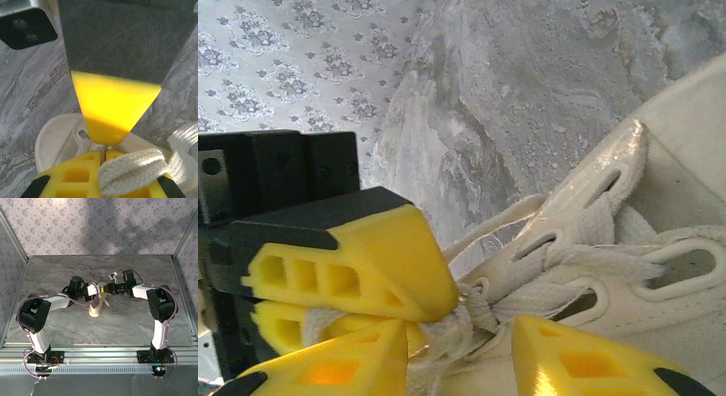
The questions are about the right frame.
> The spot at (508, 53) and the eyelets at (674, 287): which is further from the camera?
The spot at (508, 53) is further away.
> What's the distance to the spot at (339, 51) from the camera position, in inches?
I'd estimate 23.8 inches.
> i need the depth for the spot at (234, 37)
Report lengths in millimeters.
Roughly 545 millimeters.
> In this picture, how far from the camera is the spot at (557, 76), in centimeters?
Roughly 23.3 centimeters.
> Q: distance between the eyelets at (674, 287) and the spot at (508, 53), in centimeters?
Close to 25.1 centimeters.
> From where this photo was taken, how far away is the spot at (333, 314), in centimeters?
Approximately 10.3 centimeters.
